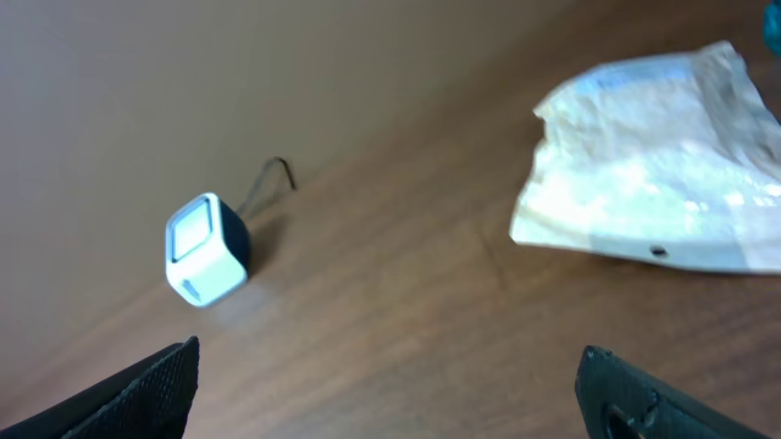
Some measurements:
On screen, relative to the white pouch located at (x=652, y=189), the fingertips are lower.
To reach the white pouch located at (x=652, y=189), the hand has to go right.
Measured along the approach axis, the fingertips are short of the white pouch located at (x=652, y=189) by 0.14 metres.
